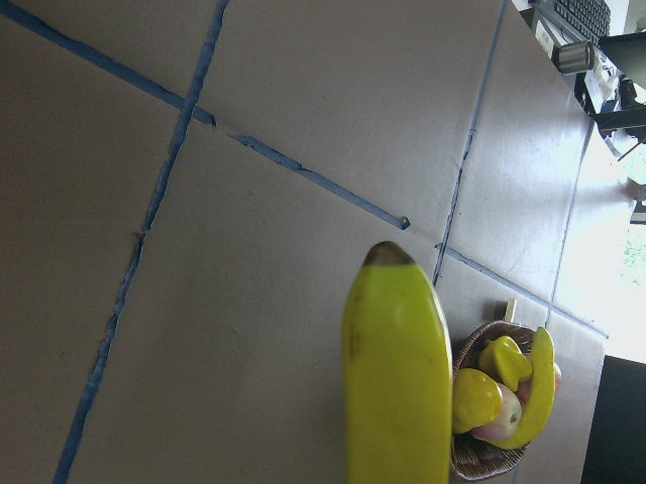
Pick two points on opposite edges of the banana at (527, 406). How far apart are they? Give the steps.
Real span ≈ 16.1 cm
Edge pixels: (509, 449), (553, 348)
Span in the image = √((553 − 509)² + (449 − 348)²) = 110 px
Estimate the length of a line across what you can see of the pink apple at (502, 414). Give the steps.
Real span ≈ 7.4 cm
Edge pixels: (488, 440), (515, 394)
Span in the image = √((515 − 488)² + (440 − 394)²) = 53 px
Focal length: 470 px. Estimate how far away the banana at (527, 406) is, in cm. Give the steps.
Depth = focal length × real span ÷ span in the image = 470 × 16.1 ÷ 110 = 68.8 cm
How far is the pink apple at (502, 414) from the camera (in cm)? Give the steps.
Depth = focal length × real span ÷ span in the image = 470 × 7.4 ÷ 53 = 65.6 cm
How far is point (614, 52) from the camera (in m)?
0.92
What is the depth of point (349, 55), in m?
0.49
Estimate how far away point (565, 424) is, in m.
1.02
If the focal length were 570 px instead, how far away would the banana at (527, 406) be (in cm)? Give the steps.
Depth = focal length × real span ÷ span in the image = 570 × 16.1 ÷ 110 = 83.4 cm
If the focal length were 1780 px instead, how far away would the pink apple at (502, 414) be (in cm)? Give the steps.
Depth = focal length × real span ÷ span in the image = 1780 × 7.4 ÷ 53 = 248.5 cm
